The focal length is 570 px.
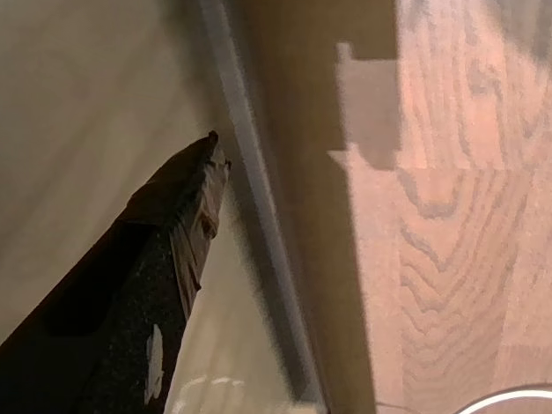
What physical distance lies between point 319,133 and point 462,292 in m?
0.28

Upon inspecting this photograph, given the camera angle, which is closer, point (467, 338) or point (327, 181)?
point (327, 181)

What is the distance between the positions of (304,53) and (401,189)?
173mm

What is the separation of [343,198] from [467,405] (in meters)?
0.47

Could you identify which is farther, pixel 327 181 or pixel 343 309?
pixel 343 309

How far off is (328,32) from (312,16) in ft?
0.06

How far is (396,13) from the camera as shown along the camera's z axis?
0.43 metres

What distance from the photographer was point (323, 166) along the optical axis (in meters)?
0.56

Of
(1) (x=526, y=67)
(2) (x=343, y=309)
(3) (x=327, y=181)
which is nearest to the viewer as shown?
(1) (x=526, y=67)

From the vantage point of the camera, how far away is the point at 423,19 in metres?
0.43

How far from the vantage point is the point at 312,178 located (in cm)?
56.9

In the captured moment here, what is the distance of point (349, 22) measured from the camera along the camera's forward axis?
0.44m

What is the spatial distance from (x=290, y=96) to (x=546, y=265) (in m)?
0.34

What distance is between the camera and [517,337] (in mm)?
706

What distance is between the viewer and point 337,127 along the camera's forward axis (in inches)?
20.44

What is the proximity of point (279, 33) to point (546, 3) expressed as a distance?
0.21 meters

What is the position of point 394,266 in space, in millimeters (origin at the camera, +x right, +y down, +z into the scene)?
(135, 67, 644)

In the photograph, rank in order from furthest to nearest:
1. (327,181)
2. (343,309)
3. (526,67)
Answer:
(343,309) > (327,181) > (526,67)

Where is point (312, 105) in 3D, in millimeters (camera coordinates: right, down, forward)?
(34, -89, 505)

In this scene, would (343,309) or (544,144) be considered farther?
(343,309)

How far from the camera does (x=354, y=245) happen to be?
63.0cm

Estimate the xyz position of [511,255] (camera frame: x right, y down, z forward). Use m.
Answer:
(0.258, 0.053, 0.600)

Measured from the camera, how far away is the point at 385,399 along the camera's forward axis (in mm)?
870
